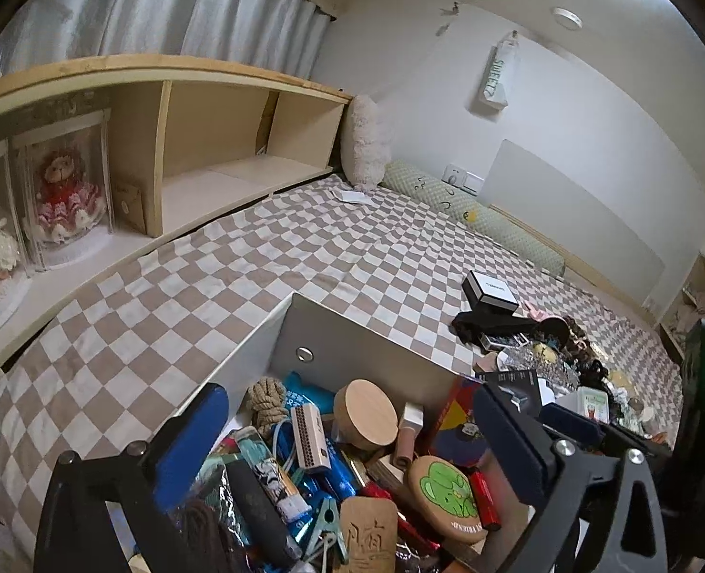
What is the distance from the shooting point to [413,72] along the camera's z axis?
3.197ft

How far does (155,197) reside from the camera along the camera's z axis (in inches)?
13.62

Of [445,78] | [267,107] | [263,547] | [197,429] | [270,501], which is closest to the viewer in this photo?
[197,429]

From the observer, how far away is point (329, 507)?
0.16 meters

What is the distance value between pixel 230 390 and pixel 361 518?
0.14 meters

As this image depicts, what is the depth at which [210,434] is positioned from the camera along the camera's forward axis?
8.7 cm

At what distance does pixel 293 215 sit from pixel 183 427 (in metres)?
0.61

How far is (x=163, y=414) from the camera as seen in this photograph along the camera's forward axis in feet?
0.72

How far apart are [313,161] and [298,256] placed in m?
0.57

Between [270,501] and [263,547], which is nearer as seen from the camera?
[263,547]

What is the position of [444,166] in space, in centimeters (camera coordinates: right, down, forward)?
(39.3, -51.7, 114.1)

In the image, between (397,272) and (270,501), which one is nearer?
(270,501)

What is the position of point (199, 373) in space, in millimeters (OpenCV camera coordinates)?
(-165, 93, 277)

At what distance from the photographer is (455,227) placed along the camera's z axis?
1.02 m

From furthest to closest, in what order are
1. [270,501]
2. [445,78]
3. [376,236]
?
[445,78], [376,236], [270,501]

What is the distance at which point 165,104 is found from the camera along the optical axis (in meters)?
0.28

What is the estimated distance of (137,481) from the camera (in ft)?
0.15

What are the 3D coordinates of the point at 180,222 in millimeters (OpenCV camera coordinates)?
(-299, -115, 443)

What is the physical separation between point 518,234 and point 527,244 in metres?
0.06

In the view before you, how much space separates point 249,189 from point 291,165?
12.34 inches

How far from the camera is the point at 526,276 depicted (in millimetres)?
904

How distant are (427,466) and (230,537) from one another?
0.17 m

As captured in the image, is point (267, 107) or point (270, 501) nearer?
point (270, 501)
